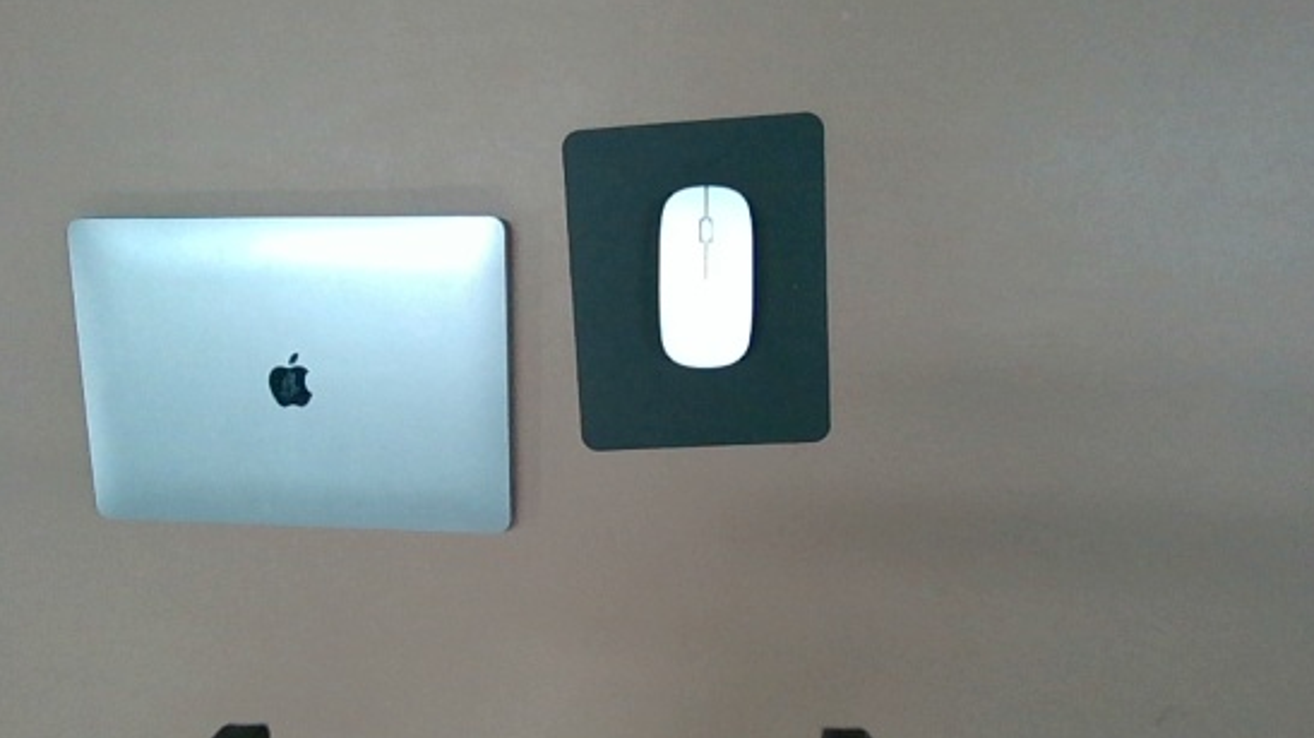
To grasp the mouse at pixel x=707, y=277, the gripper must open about 6 centimetres.
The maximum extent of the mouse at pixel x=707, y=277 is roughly 11 centimetres.
